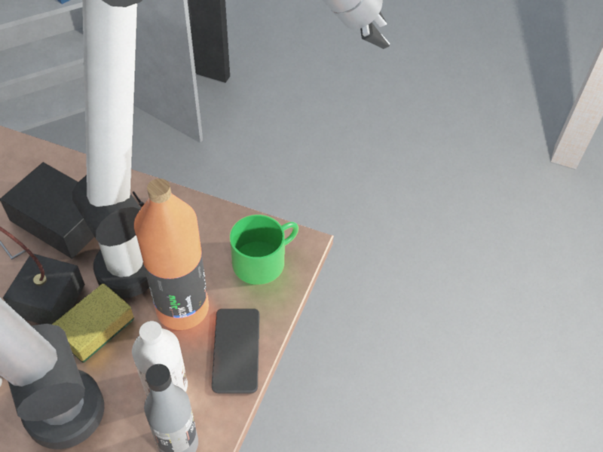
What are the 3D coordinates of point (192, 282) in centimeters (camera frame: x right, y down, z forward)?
(-16.5, 8.6, 109.0)

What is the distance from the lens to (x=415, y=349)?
6.680ft

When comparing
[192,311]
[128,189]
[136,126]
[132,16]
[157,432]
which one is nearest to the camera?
[132,16]

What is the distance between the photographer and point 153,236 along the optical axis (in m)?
0.989

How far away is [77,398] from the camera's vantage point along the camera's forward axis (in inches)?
38.51

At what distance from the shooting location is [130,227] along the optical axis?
1.093m

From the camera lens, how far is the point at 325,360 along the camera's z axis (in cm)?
200.7

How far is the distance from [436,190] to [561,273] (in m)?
0.473

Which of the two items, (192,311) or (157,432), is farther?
(192,311)

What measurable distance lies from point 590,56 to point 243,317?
220.4 centimetres

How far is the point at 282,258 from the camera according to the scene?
48.19 inches

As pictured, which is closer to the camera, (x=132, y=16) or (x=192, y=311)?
(x=132, y=16)

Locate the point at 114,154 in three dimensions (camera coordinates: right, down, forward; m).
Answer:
(-0.255, -0.097, 0.986)

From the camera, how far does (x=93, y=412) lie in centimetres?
105.6

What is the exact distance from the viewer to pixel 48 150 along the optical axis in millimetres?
1409

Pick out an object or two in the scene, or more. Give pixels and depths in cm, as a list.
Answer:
- sponge (95, 322): 114.1 cm
- bottle (158, 352): 99.6 cm

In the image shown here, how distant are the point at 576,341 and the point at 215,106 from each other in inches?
56.50

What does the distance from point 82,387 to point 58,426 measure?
12.2 centimetres
